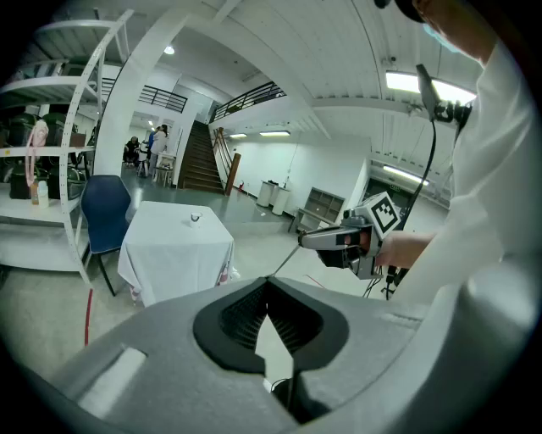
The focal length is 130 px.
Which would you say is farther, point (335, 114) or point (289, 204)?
point (289, 204)

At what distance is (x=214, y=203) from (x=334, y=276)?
2.95m

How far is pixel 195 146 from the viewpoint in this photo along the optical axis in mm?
4184

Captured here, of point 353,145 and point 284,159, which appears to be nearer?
point 353,145

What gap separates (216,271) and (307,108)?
3.17m

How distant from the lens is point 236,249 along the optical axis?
78.04 inches

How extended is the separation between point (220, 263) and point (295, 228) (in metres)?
2.94

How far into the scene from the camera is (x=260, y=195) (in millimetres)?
4160

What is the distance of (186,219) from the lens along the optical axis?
2.849ft

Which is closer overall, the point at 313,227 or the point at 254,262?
the point at 254,262

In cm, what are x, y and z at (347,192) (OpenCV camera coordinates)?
(196.6, -59.8, 288.8)

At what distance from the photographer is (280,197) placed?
3.62 m

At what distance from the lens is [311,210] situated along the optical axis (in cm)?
336.3

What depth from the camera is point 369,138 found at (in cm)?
246.9

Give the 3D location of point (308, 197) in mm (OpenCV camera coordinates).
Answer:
(1088, -518, 3423)

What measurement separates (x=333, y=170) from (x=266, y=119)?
8.657ft

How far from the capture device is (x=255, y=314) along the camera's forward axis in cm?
8.9
